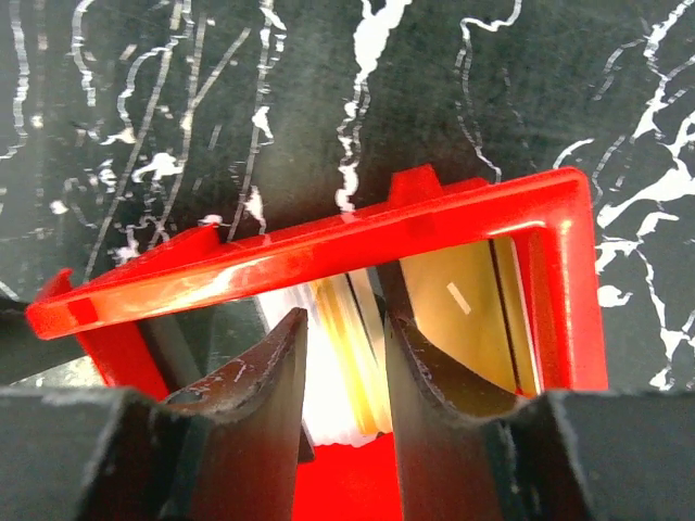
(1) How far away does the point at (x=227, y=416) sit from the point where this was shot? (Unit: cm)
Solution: 5.7 centimeters.
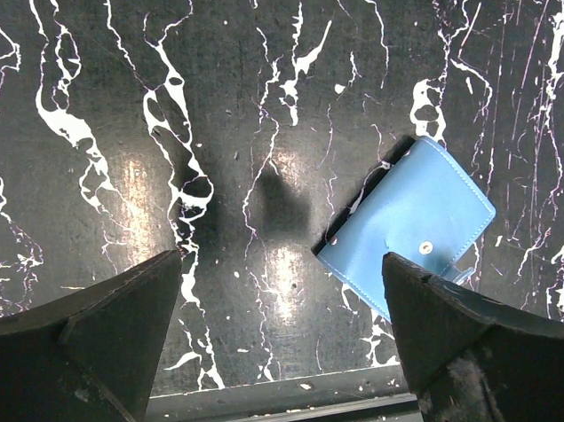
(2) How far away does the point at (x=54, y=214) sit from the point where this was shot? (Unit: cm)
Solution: 19.7 centimeters.
